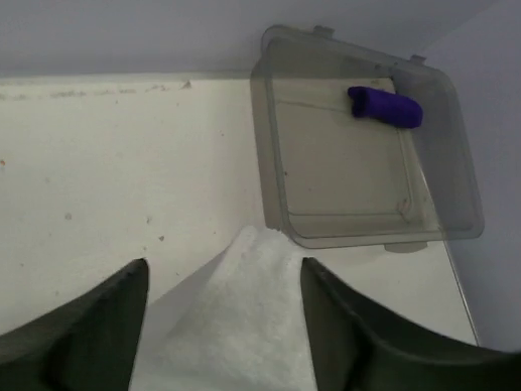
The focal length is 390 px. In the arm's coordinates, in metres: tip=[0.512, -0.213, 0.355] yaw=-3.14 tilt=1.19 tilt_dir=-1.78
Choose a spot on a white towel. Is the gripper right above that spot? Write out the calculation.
White towel: pixel (231, 370)
Spot straight below the gripper: (96, 298)
Offset right in the image ≈ 0.164 m
Offset up in the image ≈ -0.081 m
Image right, in the arm's axes = (cos(yaw), sin(yaw)) = (cos(-3.14), sin(-3.14)) = (-1.000, -0.002)
Image up, in the arm's axes = (-sin(yaw), cos(yaw)) = (0.002, -1.000)
Move = offset right * image right + offset up * image up = 0.164 * (-1.000, -0.002) + (-0.081) * (0.002, -1.000) = (-0.164, 0.081) m
Target = tip + move = (0.512, -0.213) + (-0.164, 0.081) = (0.348, -0.132) m
Length of the move = sqrt((-0.164)^2 + 0.081^2) = 0.183 m
Lined up (within 0.02 m)? 0.183 >= 0.02, so no
